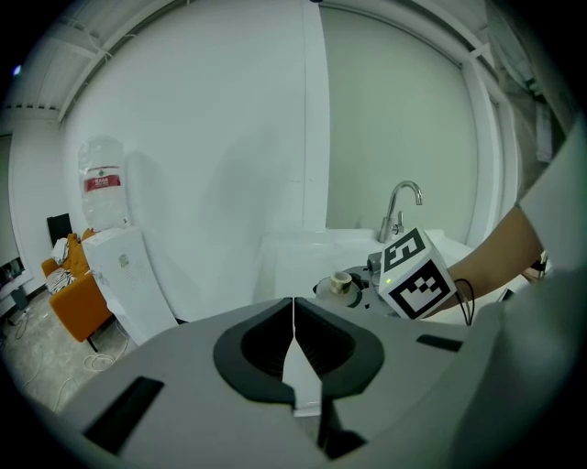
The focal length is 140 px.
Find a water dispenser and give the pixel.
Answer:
[127, 274]

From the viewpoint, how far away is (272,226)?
22.95 inches

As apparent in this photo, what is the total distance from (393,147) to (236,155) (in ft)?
2.71

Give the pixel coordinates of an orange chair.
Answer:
[71,301]

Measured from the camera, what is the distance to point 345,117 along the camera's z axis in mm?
571

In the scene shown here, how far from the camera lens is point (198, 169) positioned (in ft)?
1.69

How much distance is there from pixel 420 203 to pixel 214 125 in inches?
33.68

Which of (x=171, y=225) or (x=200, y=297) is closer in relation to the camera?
(x=171, y=225)

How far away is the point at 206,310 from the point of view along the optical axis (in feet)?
2.52

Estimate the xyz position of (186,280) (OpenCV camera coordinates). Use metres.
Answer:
(-0.646, 0.291, 0.698)

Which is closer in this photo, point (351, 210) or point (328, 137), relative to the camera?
point (328, 137)

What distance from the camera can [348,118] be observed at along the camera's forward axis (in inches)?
22.54

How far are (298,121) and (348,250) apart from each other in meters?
0.55

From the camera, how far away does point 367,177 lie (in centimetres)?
66.5

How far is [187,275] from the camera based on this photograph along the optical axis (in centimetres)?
68.5

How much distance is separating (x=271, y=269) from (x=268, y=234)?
0.656ft

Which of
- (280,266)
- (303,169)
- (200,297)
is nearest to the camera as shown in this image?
(280,266)

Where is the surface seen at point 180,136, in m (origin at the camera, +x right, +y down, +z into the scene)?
(-0.527, -0.456, 0.460)

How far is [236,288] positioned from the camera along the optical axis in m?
0.70
